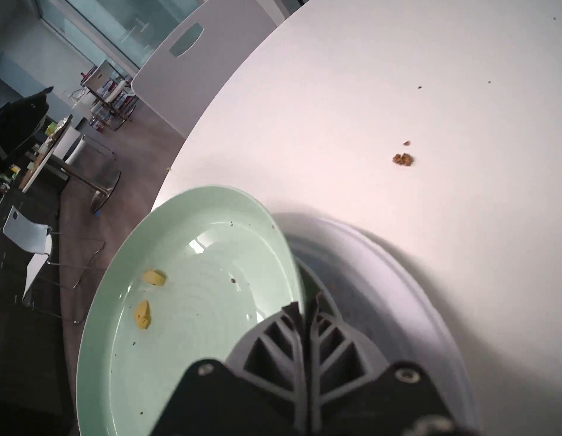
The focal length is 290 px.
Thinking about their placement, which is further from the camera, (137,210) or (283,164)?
(137,210)

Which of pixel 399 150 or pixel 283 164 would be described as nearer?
pixel 399 150

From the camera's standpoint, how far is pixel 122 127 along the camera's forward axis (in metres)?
4.467

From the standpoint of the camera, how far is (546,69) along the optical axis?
0.145m

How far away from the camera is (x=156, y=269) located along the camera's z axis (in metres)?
0.202

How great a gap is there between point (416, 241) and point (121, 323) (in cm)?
20.3

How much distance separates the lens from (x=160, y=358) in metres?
0.167

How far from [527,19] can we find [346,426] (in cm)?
29.5

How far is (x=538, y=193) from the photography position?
4.66 inches

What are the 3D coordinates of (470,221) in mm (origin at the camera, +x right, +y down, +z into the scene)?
(95, 1, 133)

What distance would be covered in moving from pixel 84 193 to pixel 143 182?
184.3 centimetres

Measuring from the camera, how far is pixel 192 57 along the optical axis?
0.794 metres

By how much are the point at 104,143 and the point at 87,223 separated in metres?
1.989

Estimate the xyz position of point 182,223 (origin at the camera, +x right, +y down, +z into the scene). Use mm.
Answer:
(-66, 3, 195)

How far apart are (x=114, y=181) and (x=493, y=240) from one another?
148.09 inches

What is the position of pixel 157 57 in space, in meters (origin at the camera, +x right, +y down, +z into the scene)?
(-0.334, -0.434, 0.753)

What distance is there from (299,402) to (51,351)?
272.3 centimetres

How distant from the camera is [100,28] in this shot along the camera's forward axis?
3039mm

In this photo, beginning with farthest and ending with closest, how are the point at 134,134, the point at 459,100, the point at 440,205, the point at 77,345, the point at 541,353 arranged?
the point at 134,134 → the point at 77,345 → the point at 459,100 → the point at 440,205 → the point at 541,353

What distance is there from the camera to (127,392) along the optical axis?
0.546ft

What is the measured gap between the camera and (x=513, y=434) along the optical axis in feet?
0.262

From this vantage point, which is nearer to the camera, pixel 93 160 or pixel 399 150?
pixel 399 150

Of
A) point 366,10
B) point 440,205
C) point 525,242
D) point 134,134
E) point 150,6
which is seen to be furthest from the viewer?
point 134,134
